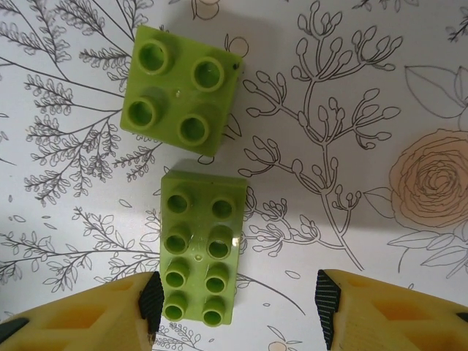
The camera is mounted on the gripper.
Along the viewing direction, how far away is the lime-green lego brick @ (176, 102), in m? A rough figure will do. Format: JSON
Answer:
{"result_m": 0.08}
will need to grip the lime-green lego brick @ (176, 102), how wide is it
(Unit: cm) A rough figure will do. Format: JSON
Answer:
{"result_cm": 3}
